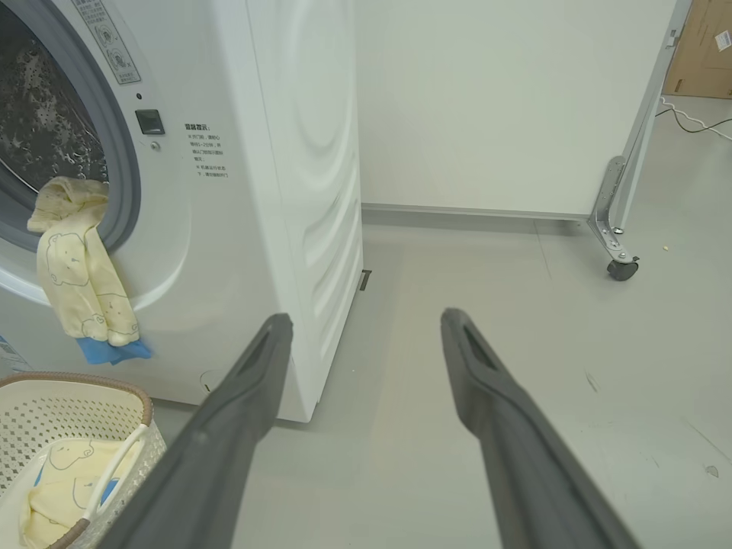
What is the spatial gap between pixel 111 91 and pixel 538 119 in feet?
2.753

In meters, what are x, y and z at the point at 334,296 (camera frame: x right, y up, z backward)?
(-0.053, -0.041, -0.661)

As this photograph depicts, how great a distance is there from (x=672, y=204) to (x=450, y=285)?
833 millimetres

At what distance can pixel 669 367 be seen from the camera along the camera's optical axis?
2.216 ft

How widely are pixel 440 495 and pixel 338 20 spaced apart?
2.205 ft

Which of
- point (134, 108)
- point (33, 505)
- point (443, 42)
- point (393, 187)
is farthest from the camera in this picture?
point (393, 187)

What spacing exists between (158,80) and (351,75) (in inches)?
15.01

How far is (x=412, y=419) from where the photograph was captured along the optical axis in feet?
2.011

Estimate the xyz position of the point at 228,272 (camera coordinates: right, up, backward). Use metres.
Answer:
(-0.150, 0.002, -0.414)

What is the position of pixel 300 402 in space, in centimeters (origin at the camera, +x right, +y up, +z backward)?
(-9.5, -19.0, -55.3)

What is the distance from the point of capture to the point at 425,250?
0.989 metres

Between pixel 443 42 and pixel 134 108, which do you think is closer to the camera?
pixel 134 108

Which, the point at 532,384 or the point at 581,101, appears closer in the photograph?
the point at 532,384

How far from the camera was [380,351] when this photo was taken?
0.729 metres

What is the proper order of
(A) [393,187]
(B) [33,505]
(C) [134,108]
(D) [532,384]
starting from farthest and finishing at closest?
1. (A) [393,187]
2. (D) [532,384]
3. (B) [33,505]
4. (C) [134,108]

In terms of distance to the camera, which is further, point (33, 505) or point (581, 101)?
point (581, 101)

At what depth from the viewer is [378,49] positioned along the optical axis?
0.811m

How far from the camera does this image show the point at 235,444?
6.9 cm

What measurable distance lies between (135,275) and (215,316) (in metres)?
0.118

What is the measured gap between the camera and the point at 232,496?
2.59 inches

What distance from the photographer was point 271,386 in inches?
3.31

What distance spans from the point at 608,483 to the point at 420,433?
0.885 feet

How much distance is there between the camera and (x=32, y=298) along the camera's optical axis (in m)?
0.524
